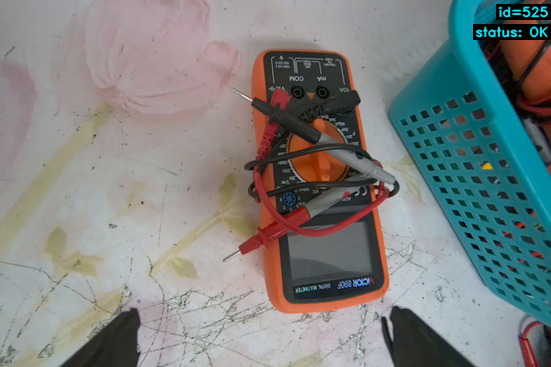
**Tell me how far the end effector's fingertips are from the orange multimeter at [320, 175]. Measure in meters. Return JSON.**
{"estimate_m": 0.099}

